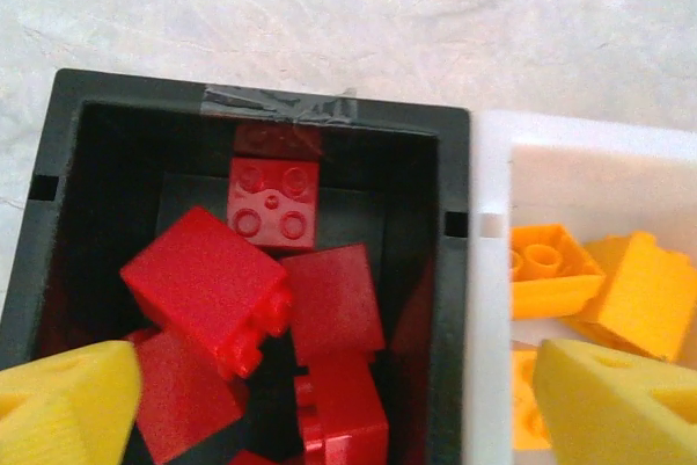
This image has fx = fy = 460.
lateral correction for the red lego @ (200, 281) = left
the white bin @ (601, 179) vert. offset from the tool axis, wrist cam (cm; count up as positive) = 1.1
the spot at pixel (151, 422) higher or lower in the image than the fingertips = lower
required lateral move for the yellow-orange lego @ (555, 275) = right
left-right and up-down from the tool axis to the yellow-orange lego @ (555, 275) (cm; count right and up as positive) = 8.7, -3.4
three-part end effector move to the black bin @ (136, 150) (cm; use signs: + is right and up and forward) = -7.1, 1.4, 8.6
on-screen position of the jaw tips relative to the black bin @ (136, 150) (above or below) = below
